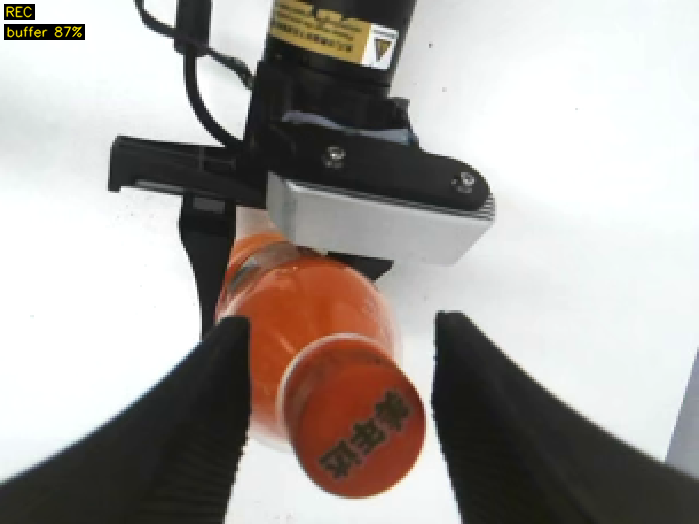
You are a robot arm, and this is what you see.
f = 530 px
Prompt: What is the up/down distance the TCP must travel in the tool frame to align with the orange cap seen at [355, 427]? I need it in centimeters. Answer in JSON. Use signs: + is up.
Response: {"up_cm": -0.8}

